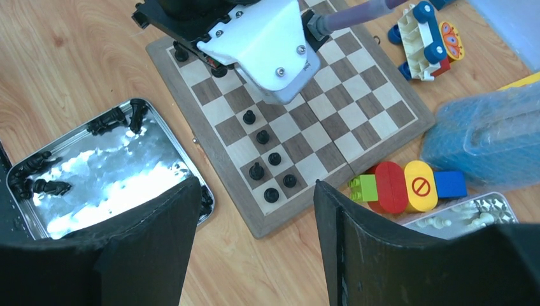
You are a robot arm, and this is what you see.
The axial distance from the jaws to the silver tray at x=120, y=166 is 12.0 cm.
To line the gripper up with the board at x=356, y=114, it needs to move 12.3 cm right.
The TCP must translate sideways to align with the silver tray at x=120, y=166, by 17.7 cm left.
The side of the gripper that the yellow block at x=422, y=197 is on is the right.
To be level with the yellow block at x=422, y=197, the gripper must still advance 8.8 cm.
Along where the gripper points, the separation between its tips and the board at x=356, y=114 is 18.5 cm.
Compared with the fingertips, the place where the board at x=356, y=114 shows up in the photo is higher.
